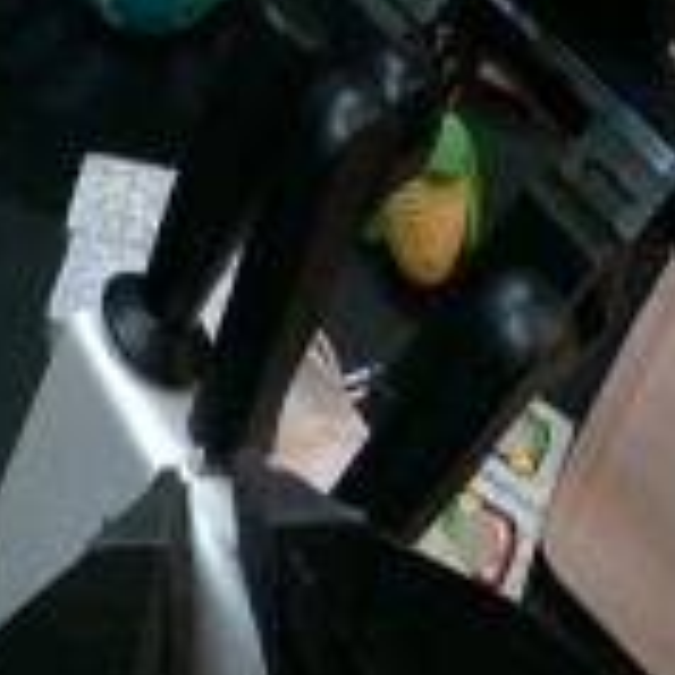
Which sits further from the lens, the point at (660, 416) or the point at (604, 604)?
the point at (660, 416)
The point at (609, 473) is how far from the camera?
0.336 m
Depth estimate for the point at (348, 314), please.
0.346 m
